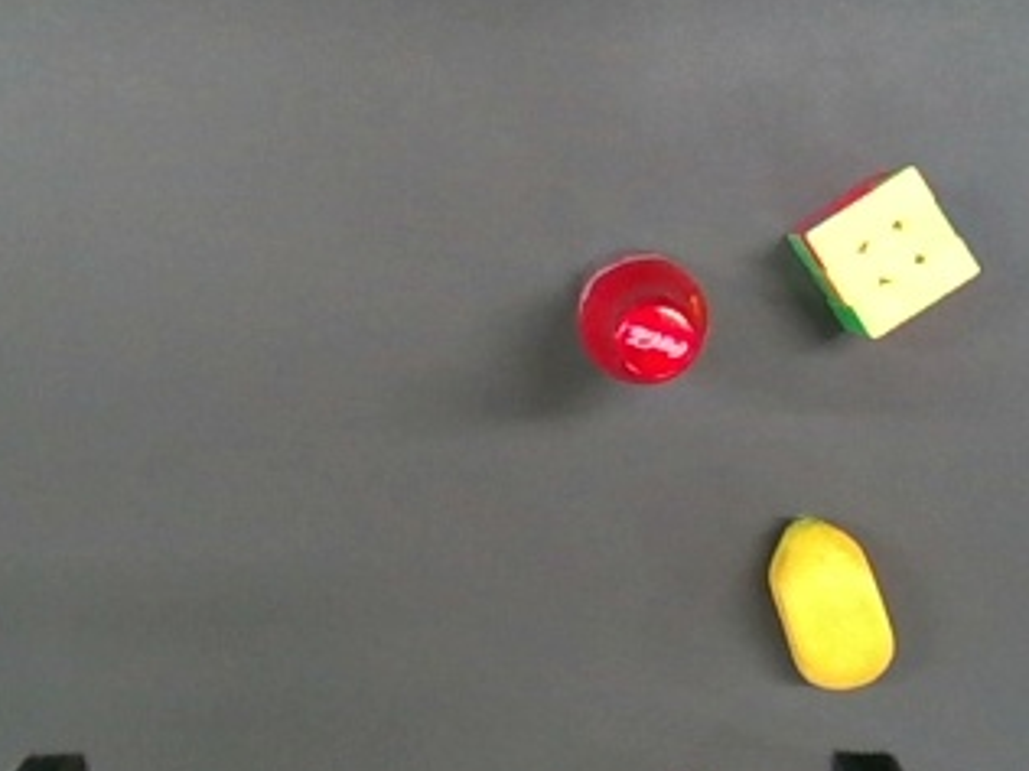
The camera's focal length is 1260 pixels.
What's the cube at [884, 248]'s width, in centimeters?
around 6.1 centimetres
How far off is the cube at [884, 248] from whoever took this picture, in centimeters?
around 55.2 centimetres
